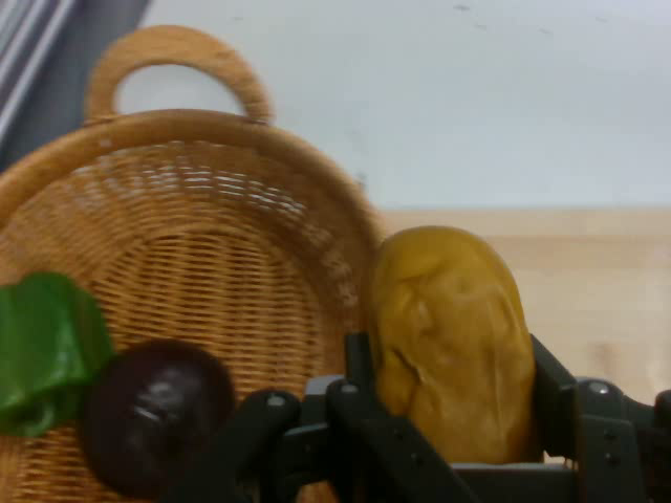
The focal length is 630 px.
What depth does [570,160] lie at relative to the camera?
43.4 cm

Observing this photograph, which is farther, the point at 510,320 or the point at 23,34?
the point at 23,34

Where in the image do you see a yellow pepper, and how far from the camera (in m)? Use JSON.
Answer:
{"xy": [454, 342], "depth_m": 0.149}

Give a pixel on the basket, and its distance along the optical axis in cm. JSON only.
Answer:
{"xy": [210, 240], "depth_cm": 41.9}

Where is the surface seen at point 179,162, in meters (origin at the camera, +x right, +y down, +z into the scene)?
(-0.099, -0.056, 0.403)

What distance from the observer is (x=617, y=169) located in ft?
1.409

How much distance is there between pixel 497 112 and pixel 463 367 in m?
0.342

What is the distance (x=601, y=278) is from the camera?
399mm

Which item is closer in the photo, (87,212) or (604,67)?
(87,212)

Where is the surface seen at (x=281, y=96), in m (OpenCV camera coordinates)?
(-0.041, -0.114, 0.471)

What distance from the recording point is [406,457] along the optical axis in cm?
10.4

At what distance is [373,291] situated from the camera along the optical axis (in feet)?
0.541

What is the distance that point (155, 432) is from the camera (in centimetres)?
30.6

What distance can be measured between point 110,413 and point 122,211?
154 mm

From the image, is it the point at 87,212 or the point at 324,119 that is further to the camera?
the point at 324,119

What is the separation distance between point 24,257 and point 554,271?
0.329 meters

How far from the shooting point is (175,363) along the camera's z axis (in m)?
0.324

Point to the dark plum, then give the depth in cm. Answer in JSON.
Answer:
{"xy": [152, 413], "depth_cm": 30.8}

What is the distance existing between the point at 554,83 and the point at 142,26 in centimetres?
31.7

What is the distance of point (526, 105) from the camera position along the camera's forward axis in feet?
1.494
